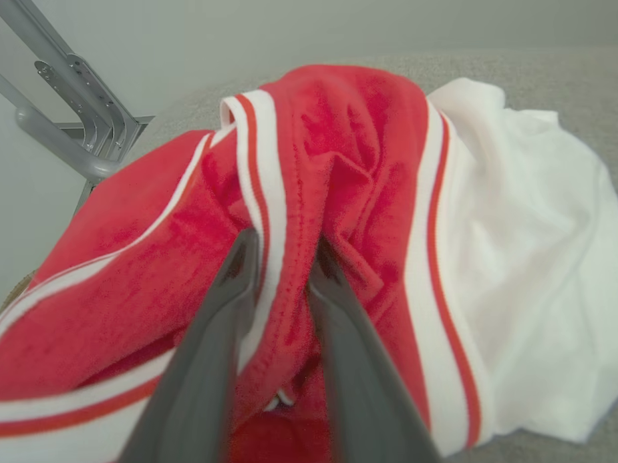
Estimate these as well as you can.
camera range to the surface at (87,98):
52 centimeters.
measured distance the surface at (105,109) to the surface at (369,20):
47 centimeters.
the surface at (105,109) to the surface at (369,20) depth separation:
12 centimeters.
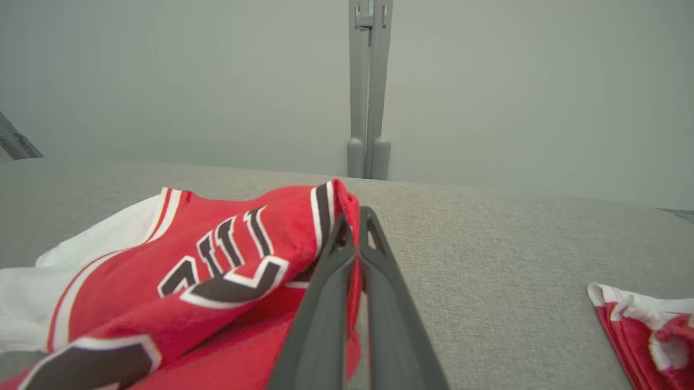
camera range to the surface at (261,65):
51 centimeters.
measured distance the surface at (430,198) to the surface at (110,22):
66 centimeters.
the surface at (110,22) to the surface at (526,302) depth separation:
28 centimeters.
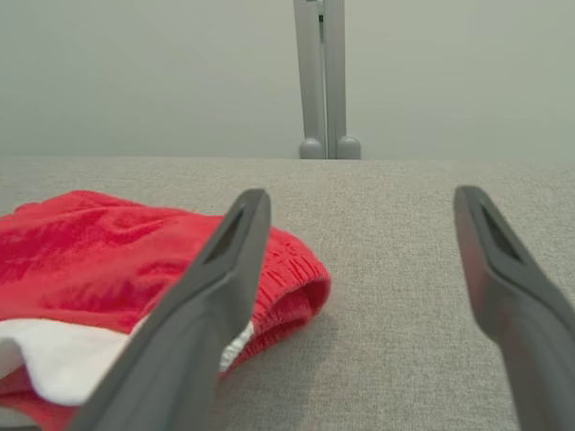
camera range to the surface at (524,201):
34 centimeters.
measured distance the surface at (421,369) to the surface at (289,59):
55 centimeters.
the surface at (101,65) to the surface at (148,183) depth separation:
32 centimeters.
